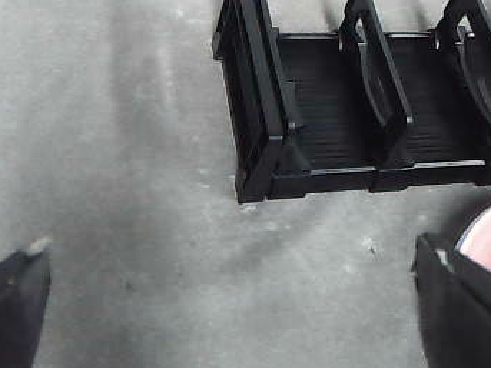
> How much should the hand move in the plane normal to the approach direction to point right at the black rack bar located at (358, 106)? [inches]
It's 3.3 inches right and 3.4 inches down.
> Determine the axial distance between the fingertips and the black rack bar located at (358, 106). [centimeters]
The black rack bar located at (358, 106): 30.5 centimeters.
